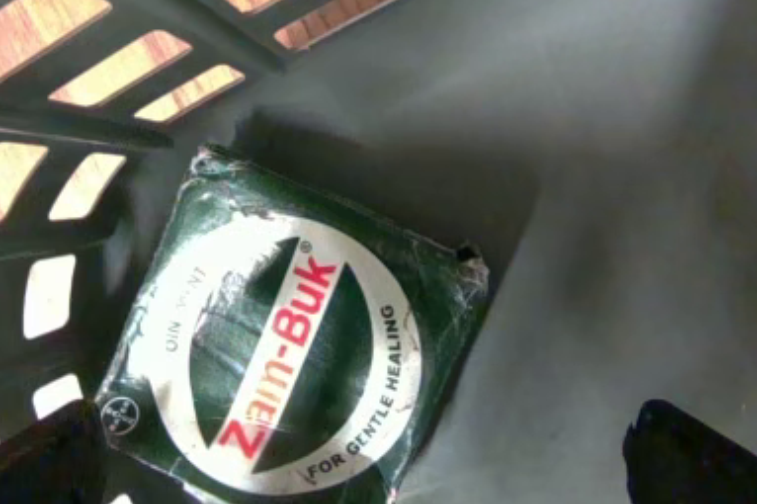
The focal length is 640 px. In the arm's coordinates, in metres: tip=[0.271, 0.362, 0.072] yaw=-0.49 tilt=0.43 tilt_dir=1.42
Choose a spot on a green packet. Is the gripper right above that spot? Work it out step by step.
Green packet: pixel (305, 319)
Going straight down, the gripper lands at: (380, 372)
Gap right in the image ≈ -0.015 m
Gap up in the image ≈ 0.011 m
Image right, in the arm's axes = (cos(yaw), sin(yaw)) = (cos(-0.49), sin(-0.49)) = (0.882, -0.471)
Image up, in the arm's axes = (-sin(yaw), cos(yaw)) = (0.471, 0.882)
Move = gap right × image right + gap up × image up = -0.015 × (0.882, -0.471) + 0.011 × (0.471, 0.882) = (-0.008, 0.017) m
Target = tip + move = (0.271, 0.362) + (-0.008, 0.017) = (0.263, 0.379) m
Length of the move = √((-0.008)² + 0.017²) = 0.019 m
Lined up (within 0.02 m)? 0.019 < 0.02, so yes
